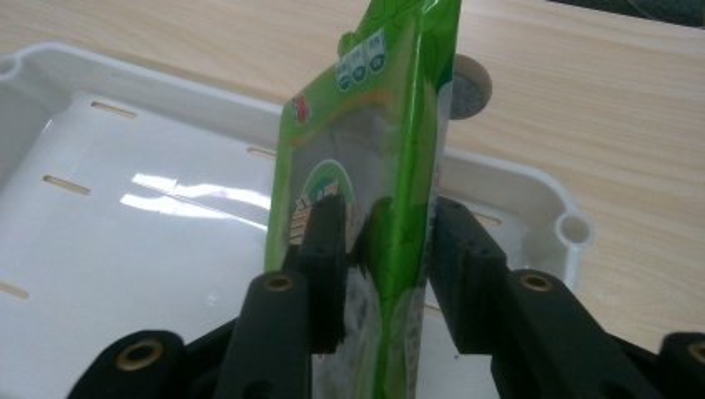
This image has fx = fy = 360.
Input: How far back from the spot at pixel <456, 158> is the spot at pixel <102, 30> along the optical axis?
Output: Approximately 9.3 cm
Input: Need depth of the spot at pixel <512, 253> from the camera.
Output: Approximately 18.6 cm
Input: How much distance separates the camera from the white tray at <531, 178>?
Output: Approximately 16.1 cm
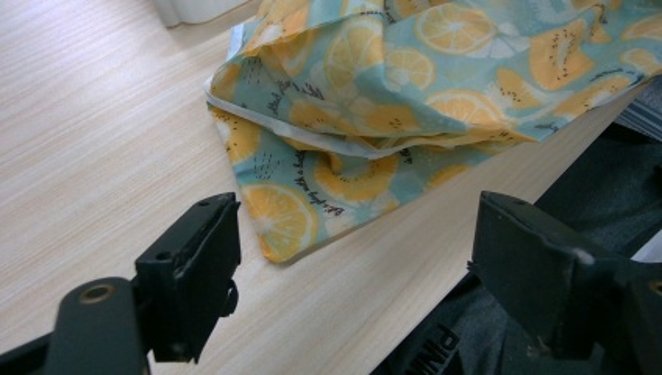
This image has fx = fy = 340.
Input: Need depth of the spot at pixel <266, 271> from the camera.
Output: Approximately 17.1 cm
Input: How much distance separates the camera from the table at <94, 117>?
Output: Approximately 21.6 cm
